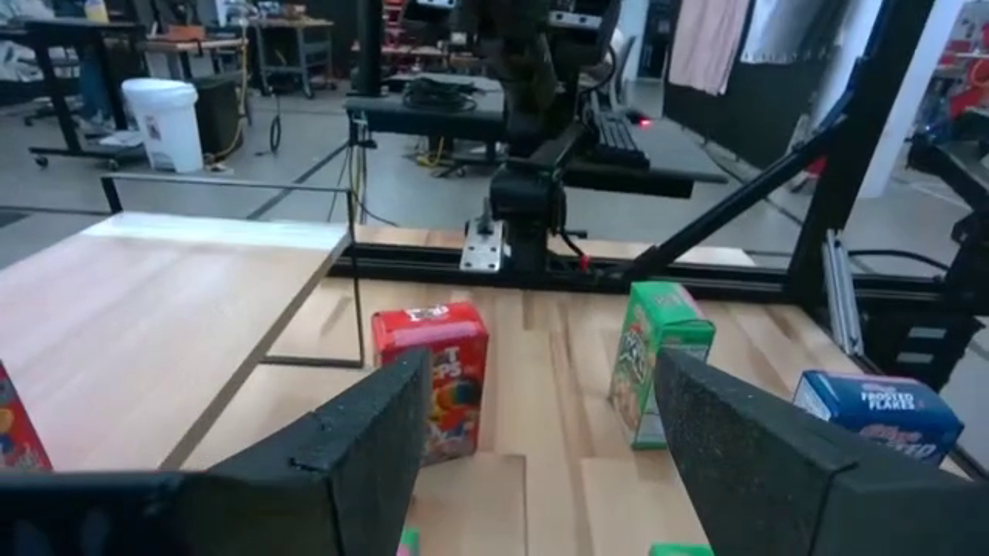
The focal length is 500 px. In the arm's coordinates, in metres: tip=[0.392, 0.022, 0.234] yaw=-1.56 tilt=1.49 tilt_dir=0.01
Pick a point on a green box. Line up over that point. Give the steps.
Green box: at (668, 325)
Going straight down, the gripper lands: below the image
Gap right in the image ≈ 0.116 m
Gap up in the image ≈ 0.223 m
Image right, in the arm's axes = (cos(yaw), sin(yaw)) = (cos(-1.56), sin(-1.56)) = (0.011, -1.000)
Image up, in the arm's axes = (-sin(yaw), cos(yaw)) = (1.000, 0.011)
Move = gap right × image right + gap up × image up = 0.116 × (0.011, -1.000) + 0.223 × (1.000, 0.011) = (0.224, -0.114) m
New position = tip + move = (0.392, 0.022) + (0.224, -0.114) = (0.616, -0.092) m
Distance to move = √(0.224² + (-0.114)²) = 0.251 m
Already lined up (within 0.02 m)? 0.251 ≥ 0.02, so no
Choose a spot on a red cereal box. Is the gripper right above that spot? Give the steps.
Red cereal box: at (444, 326)
Going straight down, the gripper lands: below the image
Gap right in the image ≈ -0.042 m
Gap up in the image ≈ 0.197 m
Image right, in the arm's axes = (cos(yaw), sin(yaw)) = (cos(-1.56), sin(-1.56)) = (0.011, -1.000)
Image up, in the arm's axes = (-sin(yaw), cos(yaw)) = (1.000, 0.011)
Move = gap right × image right + gap up × image up = -0.042 × (0.011, -1.000) + 0.197 × (1.000, 0.011) = (0.197, 0.044) m
New position = tip + move = (0.392, 0.022) + (0.197, 0.044) = (0.589, 0.066) m
Distance to move = √(0.197² + 0.044²) = 0.202 m
Lined up (within 0.02 m)? 0.202 ≥ 0.02, so no
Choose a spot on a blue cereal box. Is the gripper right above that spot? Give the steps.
Blue cereal box: at (887, 408)
Going straight down, the gripper lands: below the image
Gap right in the image ≈ 0.219 m
Gap up in the image ≈ 0.139 m
Image right, in the arm's axes = (cos(yaw), sin(yaw)) = (cos(-1.56), sin(-1.56)) = (0.011, -1.000)
Image up, in the arm's axes = (-sin(yaw), cos(yaw)) = (1.000, 0.011)
Move = gap right × image right + gap up × image up = 0.219 × (0.011, -1.000) + 0.139 × (1.000, 0.011) = (0.141, -0.217) m
New position = tip + move = (0.392, 0.022) + (0.141, -0.217) = (0.533, -0.195) m
Distance to move = √(0.141² + (-0.217)²) = 0.259 m
Lined up (within 0.02 m)? 0.259 ≥ 0.02, so no
